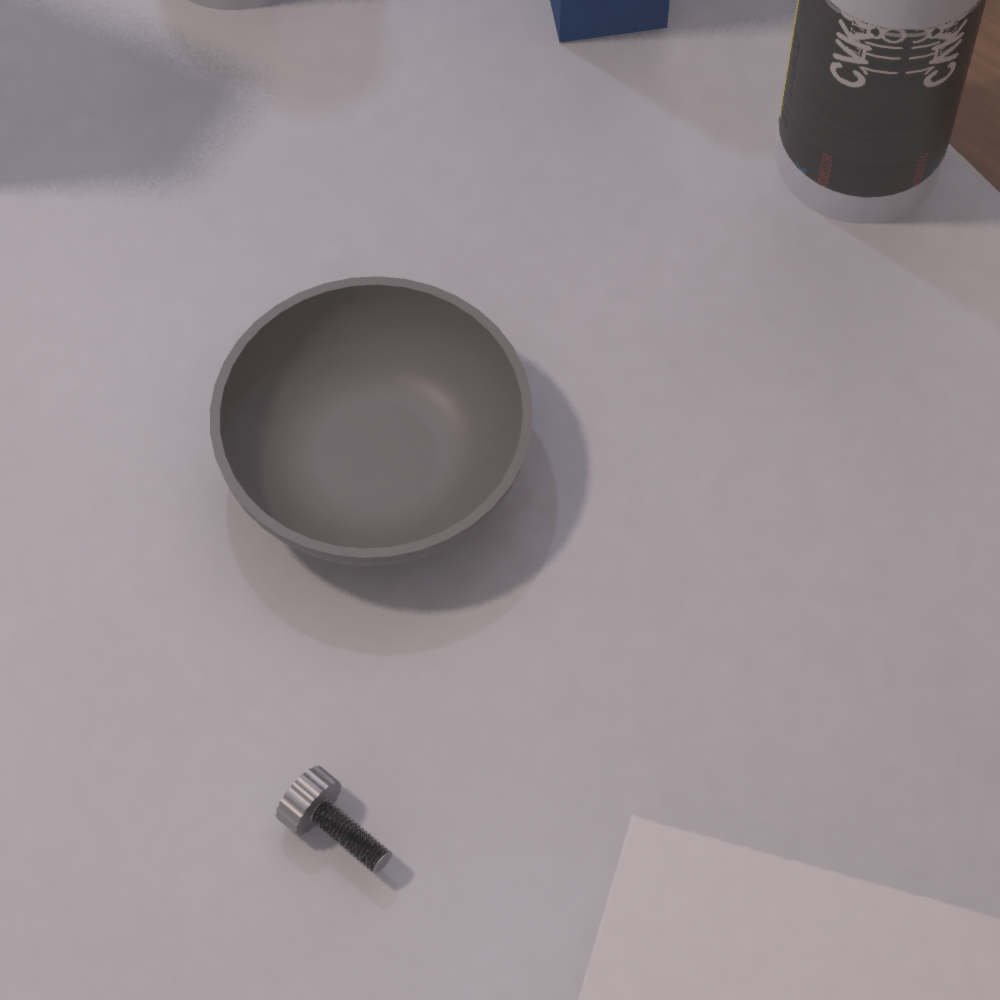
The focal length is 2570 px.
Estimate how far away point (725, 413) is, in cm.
79.6
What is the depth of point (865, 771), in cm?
74.1
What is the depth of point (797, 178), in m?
0.825
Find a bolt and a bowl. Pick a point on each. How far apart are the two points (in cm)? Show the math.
Bolt: at (321, 811), depth ≈ 72.2 cm
Bowl: at (371, 420), depth ≈ 79.1 cm
Offset in the image plane ≈ 11.3 cm
Depth offset = 79.1 − 72.2 = 6.9 cm
Total distance = √(offset in the image plane² + depth offset²) = √(11.3² + 6.9²) = 13.2 cm
